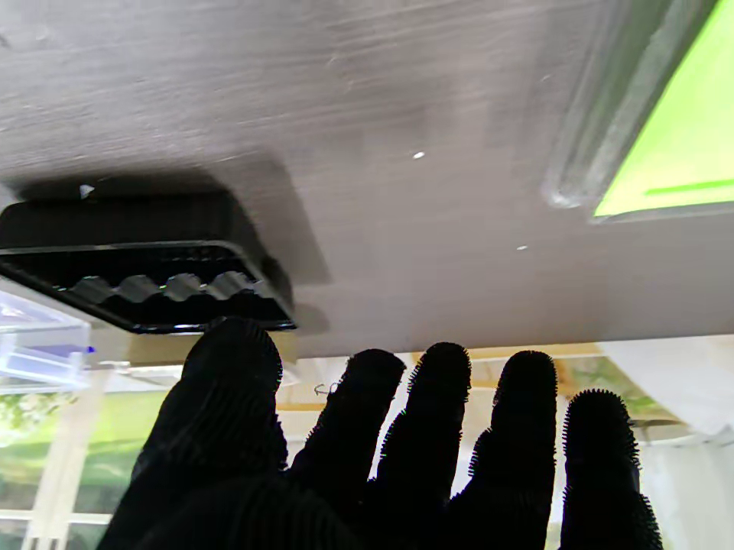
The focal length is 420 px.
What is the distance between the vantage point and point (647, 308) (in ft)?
1.375

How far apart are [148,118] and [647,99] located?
0.664 feet

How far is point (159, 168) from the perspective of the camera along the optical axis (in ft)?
0.697

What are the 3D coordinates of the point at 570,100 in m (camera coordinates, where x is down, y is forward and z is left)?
(-0.070, 0.168, -0.082)

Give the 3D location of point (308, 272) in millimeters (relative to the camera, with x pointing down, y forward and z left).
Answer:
(-2, 336, 46)

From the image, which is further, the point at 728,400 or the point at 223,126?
the point at 728,400

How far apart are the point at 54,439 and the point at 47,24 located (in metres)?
0.739

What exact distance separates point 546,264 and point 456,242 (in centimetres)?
8.4

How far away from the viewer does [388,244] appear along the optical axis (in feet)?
0.954

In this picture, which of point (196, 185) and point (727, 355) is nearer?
point (196, 185)

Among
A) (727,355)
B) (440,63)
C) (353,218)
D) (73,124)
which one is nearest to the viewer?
(440,63)

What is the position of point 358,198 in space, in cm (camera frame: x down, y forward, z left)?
(-4.3, 23.8, 0.5)

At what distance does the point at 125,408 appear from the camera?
638 millimetres

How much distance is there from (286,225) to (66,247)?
0.373 ft

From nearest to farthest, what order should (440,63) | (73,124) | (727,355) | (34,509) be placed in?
(440,63)
(73,124)
(727,355)
(34,509)

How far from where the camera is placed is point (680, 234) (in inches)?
10.83

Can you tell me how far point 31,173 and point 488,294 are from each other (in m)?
0.331

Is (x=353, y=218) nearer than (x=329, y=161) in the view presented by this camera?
No

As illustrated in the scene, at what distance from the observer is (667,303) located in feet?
1.330

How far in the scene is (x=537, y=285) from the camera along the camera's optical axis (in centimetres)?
36.0

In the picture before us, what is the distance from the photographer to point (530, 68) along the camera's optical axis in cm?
15.5

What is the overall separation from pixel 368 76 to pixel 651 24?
95 millimetres

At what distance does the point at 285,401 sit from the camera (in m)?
0.570
